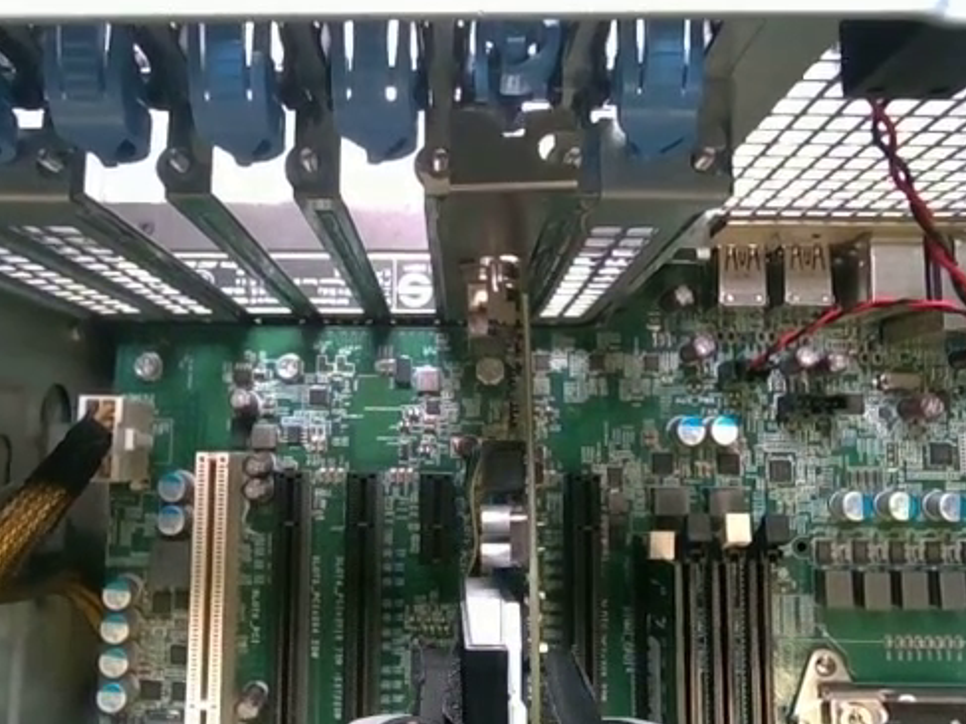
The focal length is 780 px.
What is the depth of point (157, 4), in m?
0.08
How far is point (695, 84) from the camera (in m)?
0.11
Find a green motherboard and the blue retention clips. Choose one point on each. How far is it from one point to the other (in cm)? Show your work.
Green motherboard: pixel (377, 407), depth ≈ 22.6 cm
Blue retention clips: pixel (377, 88), depth ≈ 10.8 cm
Gap in the image plane ≈ 5.0 cm
Depth gap = 22.6 − 10.8 = 11.8 cm
Total distance = √(gap in the image plane² + depth gap²) = √(5.0² + 11.8²) = 12.8 cm
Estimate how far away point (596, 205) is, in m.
0.12
